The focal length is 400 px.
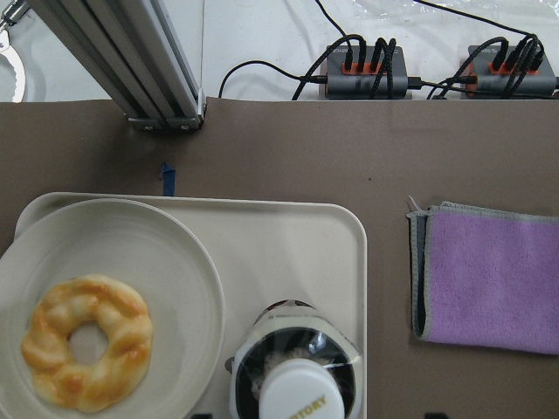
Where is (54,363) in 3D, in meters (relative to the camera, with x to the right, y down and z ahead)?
(-0.177, 0.122, 0.315)

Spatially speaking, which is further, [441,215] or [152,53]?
[441,215]

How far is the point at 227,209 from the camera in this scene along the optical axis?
1.200ft

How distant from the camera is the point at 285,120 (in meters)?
0.386

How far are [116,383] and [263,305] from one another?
129 millimetres

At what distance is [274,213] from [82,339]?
193 mm

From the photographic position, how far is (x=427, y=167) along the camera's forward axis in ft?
1.238

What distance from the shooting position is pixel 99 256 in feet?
1.158

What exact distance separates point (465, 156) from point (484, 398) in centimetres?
21.3

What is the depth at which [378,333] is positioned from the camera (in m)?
0.349

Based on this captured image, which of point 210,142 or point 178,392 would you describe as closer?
point 178,392

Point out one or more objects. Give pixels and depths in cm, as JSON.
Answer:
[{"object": "purple cloth", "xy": [489, 280], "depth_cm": 34.4}]

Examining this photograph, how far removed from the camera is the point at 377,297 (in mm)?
355

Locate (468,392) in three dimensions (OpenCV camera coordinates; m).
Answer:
(0.158, 0.155, 0.340)

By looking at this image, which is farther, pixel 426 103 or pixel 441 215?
pixel 426 103

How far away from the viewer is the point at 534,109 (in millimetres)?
389

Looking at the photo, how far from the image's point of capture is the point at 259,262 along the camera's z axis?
35.8 cm
